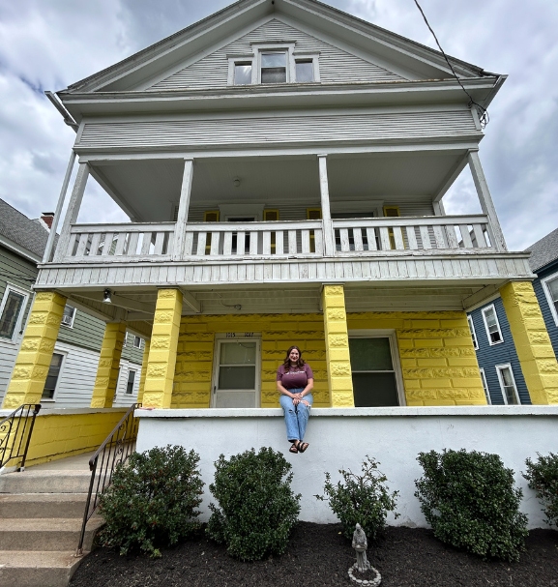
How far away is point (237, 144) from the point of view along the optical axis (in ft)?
21.1

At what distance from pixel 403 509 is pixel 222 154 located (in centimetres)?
691

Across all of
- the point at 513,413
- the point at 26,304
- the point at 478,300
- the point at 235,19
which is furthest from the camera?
the point at 26,304

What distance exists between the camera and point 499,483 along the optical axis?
3363mm

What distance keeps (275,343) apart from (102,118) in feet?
21.4

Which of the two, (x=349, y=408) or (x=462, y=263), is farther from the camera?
(x=462, y=263)

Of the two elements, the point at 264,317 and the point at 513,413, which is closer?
the point at 513,413

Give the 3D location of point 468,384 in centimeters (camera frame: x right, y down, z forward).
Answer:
(438, 210, 699)

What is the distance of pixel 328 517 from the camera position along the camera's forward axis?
3883mm

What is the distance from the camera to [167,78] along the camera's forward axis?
300 inches

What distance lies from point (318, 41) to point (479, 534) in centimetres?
1042

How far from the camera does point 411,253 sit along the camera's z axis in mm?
5688

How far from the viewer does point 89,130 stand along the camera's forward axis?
22.1 ft

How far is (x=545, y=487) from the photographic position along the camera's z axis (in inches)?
146

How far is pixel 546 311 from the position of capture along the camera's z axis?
37.2 ft

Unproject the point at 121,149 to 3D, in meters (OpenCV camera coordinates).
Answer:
(-3.41, -3.12, 6.54)

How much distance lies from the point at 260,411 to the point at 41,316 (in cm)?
441

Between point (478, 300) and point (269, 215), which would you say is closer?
point (478, 300)

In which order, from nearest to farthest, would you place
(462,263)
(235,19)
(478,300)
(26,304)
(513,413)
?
(513,413)
(462,263)
(478,300)
(235,19)
(26,304)

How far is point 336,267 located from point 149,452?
13.3ft

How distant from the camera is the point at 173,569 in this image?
10.0ft

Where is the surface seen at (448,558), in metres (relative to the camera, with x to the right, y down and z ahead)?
(1.78, 2.78, 3.17)

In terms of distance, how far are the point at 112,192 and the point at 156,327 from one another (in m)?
4.66
